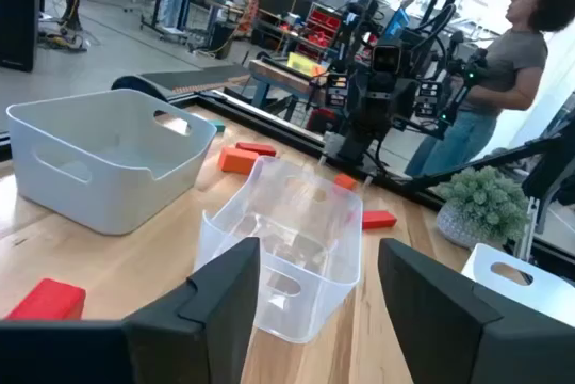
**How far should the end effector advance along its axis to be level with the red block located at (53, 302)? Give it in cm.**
8.7 centimetres.

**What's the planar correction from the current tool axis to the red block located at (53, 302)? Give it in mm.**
Left 166 millimetres, then down 85 millimetres.

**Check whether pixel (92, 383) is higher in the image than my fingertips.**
No.

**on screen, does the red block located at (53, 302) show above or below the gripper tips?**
Below.

